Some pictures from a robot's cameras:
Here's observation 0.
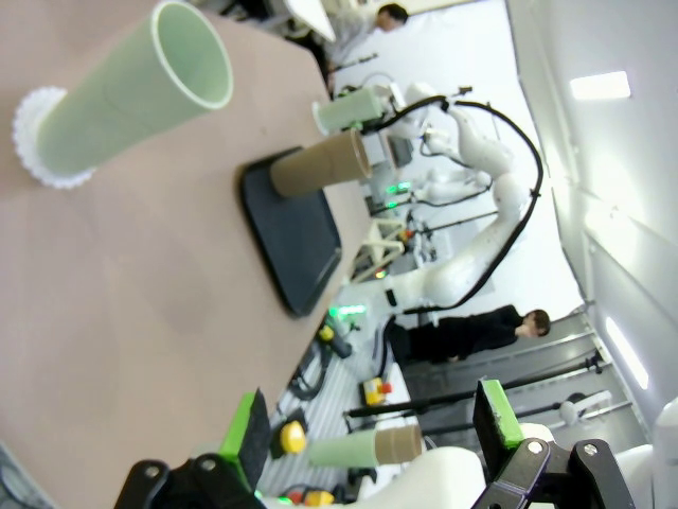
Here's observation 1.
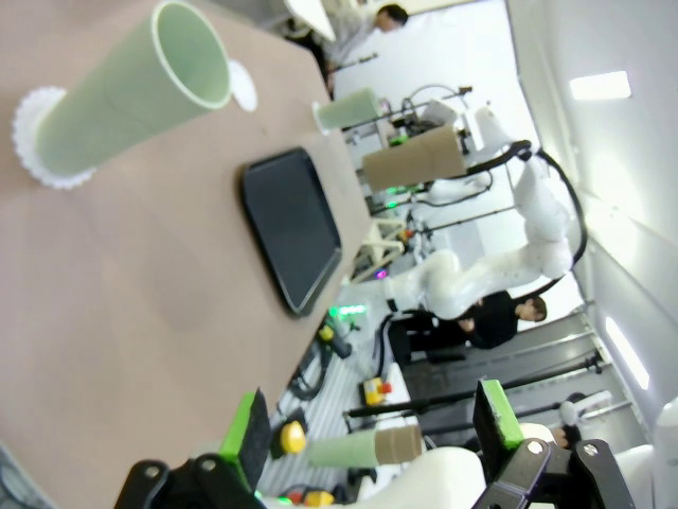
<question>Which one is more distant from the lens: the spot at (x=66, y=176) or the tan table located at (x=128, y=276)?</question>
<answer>the tan table located at (x=128, y=276)</answer>
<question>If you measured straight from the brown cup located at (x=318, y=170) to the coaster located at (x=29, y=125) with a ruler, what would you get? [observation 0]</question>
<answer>approximately 0.44 meters</answer>
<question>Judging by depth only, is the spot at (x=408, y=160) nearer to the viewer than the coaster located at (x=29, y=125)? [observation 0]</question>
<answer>no</answer>
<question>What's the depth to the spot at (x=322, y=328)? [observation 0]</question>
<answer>approximately 0.99 meters</answer>
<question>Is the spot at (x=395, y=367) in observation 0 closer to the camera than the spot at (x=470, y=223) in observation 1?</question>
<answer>yes</answer>
